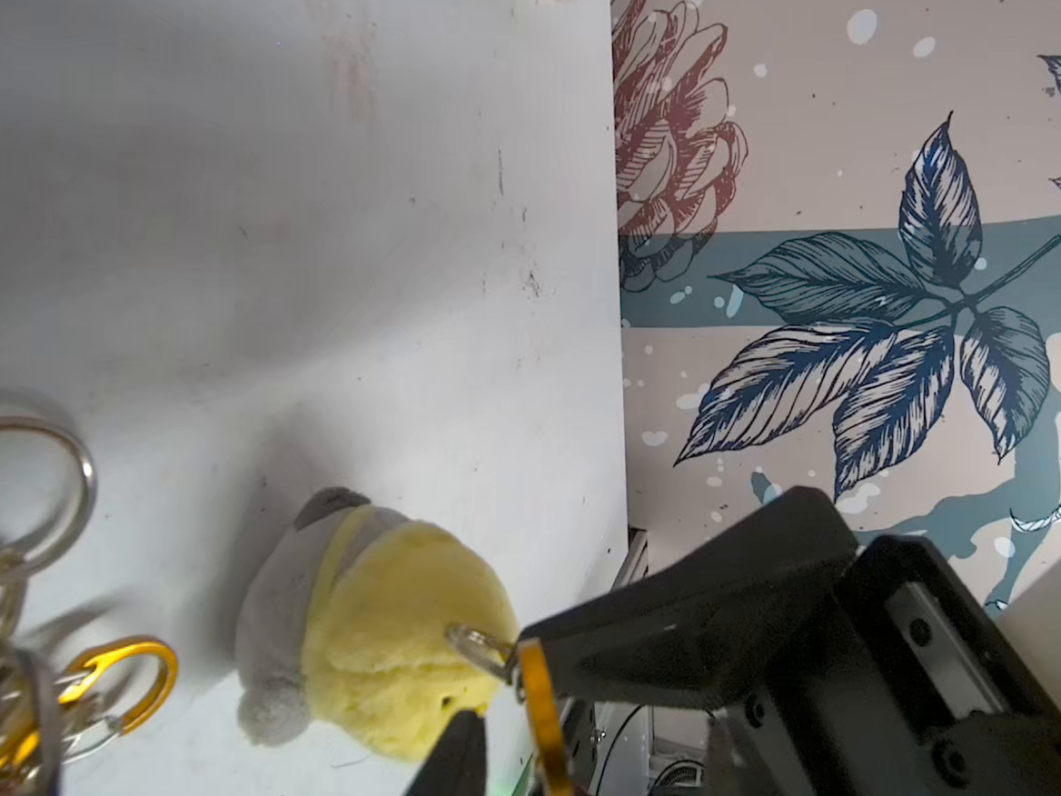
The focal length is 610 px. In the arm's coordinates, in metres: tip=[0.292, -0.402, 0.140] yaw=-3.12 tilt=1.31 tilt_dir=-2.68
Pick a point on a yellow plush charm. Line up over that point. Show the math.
Yellow plush charm: pixel (381, 634)
Spot straight below the gripper: (43, 641)
Offset right in the image ≈ 0.030 m
Offset up in the image ≈ -0.004 m
Image right, in the arm's axes = (cos(yaw), sin(yaw)) = (cos(-3.12), sin(-3.12)) = (-1.000, -0.022)
Image up, in the arm's axes = (-sin(yaw), cos(yaw)) = (0.022, -1.000)
Move = offset right * image right + offset up * image up = 0.030 * (-1.000, -0.022) + (-0.004) * (0.022, -1.000) = (-0.030, 0.003) m
Goal = tip + move = (0.292, -0.402) + (-0.030, 0.003) = (0.262, -0.399) m
Length of the move = sqrt((-0.030)^2 + 0.003^2) = 0.030 m
Lined up before moving (within 0.02 m)? 0.030 >= 0.02, so no
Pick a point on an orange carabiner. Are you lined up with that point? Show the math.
Orange carabiner: pixel (542, 730)
Spot straight below the gripper: (43, 641)
Offset right in the image ≈ -0.004 m
Offset up in the image ≈ 0.002 m
Image right, in the arm's axes = (cos(yaw), sin(yaw)) = (cos(-3.12), sin(-3.12)) = (-1.000, -0.022)
Image up, in the arm's axes = (-sin(yaw), cos(yaw)) = (0.022, -1.000)
Move = offset right * image right + offset up * image up = -0.004 * (-1.000, -0.022) + 0.002 * (0.022, -1.000) = (0.004, -0.002) m
Goal = tip + move = (0.292, -0.402) + (0.004, -0.002) = (0.296, -0.404) m
Length of the move = sqrt(0.004^2 + (-0.002)^2) = 0.004 m
Lined up (within 0.02 m)? 0.004 < 0.02, so yes
